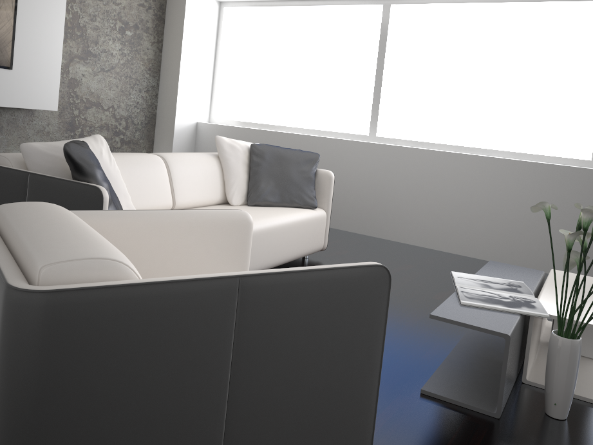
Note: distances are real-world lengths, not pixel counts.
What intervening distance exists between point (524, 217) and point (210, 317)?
3.98m

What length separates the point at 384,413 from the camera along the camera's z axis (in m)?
2.12

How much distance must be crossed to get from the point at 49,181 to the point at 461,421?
1.88m

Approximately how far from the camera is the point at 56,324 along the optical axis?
1.05 metres

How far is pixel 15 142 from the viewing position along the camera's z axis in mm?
4813

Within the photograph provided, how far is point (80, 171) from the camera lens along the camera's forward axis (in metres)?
2.33

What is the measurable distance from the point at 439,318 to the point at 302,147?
11.9 feet

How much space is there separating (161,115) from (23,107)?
5.82ft

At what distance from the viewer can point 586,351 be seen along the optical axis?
9.29 ft

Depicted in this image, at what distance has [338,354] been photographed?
4.78ft

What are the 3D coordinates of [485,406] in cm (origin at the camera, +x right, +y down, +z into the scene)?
(70, 68, 222)

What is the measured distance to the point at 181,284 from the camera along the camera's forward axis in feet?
3.86

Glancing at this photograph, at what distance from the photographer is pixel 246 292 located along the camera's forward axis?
1268mm

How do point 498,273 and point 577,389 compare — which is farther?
point 498,273

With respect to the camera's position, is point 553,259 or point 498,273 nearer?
point 553,259

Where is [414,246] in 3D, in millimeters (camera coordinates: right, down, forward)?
(1048, 207, 5113)

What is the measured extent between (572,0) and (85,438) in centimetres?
478

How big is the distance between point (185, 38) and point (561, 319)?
16.0ft

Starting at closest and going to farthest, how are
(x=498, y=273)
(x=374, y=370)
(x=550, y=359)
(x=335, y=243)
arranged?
(x=374, y=370) < (x=550, y=359) < (x=498, y=273) < (x=335, y=243)

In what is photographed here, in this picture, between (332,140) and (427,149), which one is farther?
(332,140)

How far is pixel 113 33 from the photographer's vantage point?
17.8 feet

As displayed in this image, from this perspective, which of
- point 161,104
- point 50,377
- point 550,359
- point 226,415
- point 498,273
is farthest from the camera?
point 161,104

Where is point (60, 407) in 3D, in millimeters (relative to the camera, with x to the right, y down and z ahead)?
(-430, 333, 1083)
